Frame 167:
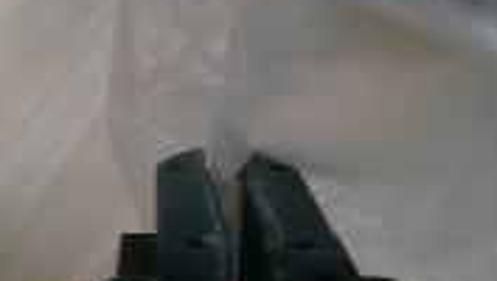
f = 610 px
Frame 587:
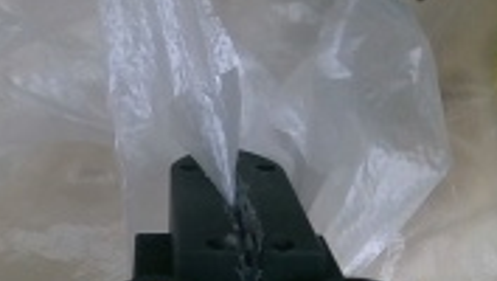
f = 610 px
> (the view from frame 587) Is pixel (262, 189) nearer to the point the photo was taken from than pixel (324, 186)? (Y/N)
Y
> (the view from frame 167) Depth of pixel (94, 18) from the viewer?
About 211 mm
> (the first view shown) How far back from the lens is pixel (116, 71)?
About 206 mm
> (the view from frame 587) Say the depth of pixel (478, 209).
About 172 mm
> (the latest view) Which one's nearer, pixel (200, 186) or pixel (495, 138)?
Pixel (200, 186)
